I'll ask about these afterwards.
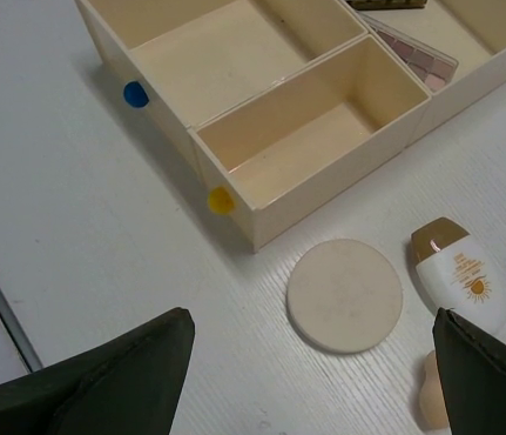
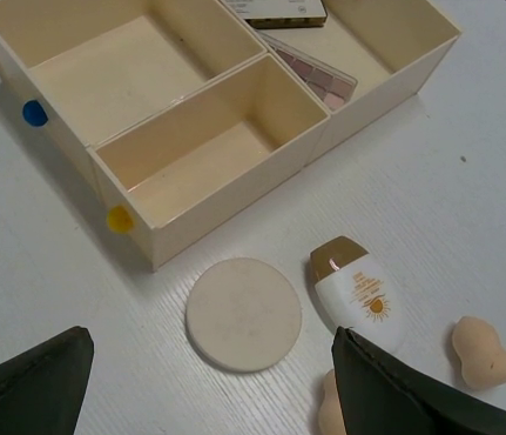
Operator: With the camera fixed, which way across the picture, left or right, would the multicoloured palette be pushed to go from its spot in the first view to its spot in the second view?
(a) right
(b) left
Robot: (b) left
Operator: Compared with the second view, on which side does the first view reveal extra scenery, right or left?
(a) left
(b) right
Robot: (a) left
